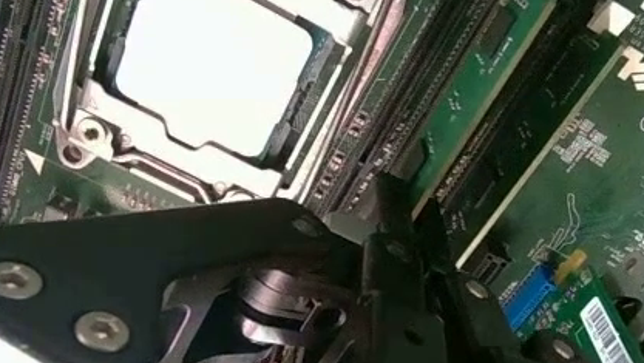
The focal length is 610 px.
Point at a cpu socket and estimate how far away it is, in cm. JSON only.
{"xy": [235, 27], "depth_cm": 15.2}
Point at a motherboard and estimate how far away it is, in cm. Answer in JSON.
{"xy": [598, 62], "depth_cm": 13.1}
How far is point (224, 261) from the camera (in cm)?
9.9
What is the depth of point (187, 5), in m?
0.151
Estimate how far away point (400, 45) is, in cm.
15.8
